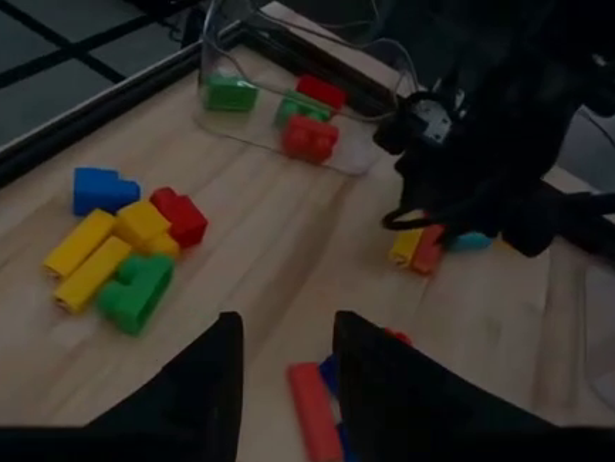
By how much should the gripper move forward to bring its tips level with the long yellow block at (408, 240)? 15.6 inches
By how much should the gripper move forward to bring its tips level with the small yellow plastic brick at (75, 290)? 9.2 inches
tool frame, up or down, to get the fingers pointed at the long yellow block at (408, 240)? down
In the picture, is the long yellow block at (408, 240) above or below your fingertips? above
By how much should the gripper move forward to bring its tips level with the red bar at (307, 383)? 8.7 inches
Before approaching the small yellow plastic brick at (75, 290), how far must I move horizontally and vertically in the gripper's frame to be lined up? left by 5.9 inches; down by 3.6 inches
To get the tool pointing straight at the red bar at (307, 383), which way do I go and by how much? right by 1.3 inches; down by 6.6 inches
